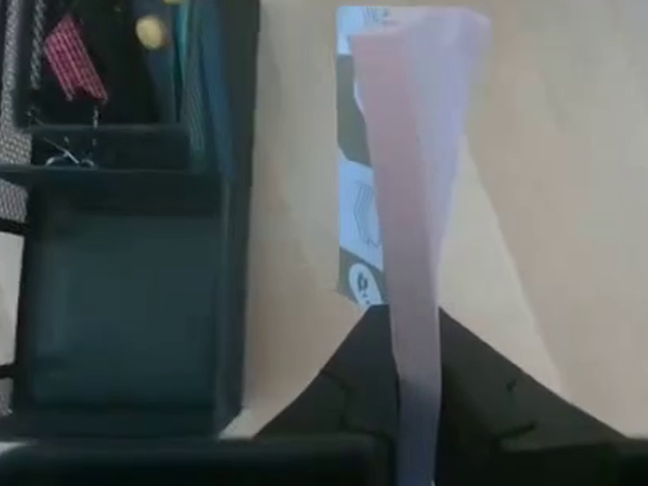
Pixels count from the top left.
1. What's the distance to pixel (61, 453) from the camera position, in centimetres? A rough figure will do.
It's roughly 4 centimetres from the lens.
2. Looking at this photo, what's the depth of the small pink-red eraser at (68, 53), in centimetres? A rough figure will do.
Close to 23 centimetres.
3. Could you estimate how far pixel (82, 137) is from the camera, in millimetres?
Estimated at 217 millimetres.
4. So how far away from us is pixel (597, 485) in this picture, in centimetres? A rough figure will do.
About 3 centimetres.
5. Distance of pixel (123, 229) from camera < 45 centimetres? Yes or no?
yes
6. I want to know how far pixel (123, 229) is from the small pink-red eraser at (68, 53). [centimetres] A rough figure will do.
approx 8 centimetres
